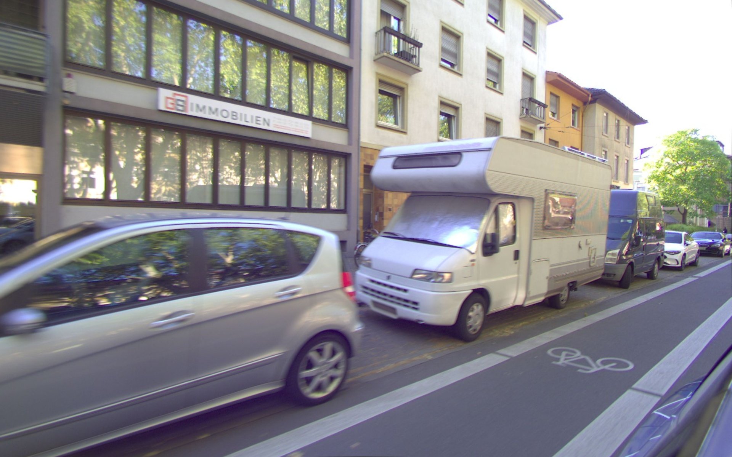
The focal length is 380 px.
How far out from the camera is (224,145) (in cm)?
1055

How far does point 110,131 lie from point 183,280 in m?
6.81

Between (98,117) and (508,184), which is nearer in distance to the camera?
(508,184)

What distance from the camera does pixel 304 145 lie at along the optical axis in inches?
465

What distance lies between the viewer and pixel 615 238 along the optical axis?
10.0 metres

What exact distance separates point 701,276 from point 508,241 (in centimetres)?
1100

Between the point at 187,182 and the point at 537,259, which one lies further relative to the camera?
the point at 187,182

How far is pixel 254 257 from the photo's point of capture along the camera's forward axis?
4134 millimetres

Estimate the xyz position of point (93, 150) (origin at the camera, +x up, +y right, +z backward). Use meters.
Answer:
(1.62, -6.08, -8.62)

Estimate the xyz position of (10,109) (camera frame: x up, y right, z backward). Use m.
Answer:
(2.17, -6.87, -7.42)

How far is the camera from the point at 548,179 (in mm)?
6098

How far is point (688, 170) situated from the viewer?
4718 cm

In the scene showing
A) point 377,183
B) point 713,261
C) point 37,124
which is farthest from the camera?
point 713,261

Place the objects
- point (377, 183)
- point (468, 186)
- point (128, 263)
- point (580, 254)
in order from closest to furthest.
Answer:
point (128, 263) < point (468, 186) < point (377, 183) < point (580, 254)

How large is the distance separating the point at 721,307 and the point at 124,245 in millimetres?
9779

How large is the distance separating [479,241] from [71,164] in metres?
8.75

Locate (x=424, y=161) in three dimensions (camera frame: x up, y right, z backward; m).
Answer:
(0.92, 0.96, -5.76)

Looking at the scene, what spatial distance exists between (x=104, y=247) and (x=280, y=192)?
940 cm

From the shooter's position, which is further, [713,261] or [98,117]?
[713,261]

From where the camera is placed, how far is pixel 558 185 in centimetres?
635

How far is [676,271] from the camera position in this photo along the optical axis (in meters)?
13.5

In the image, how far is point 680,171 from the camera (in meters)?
47.9

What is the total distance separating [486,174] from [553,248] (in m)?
2.46
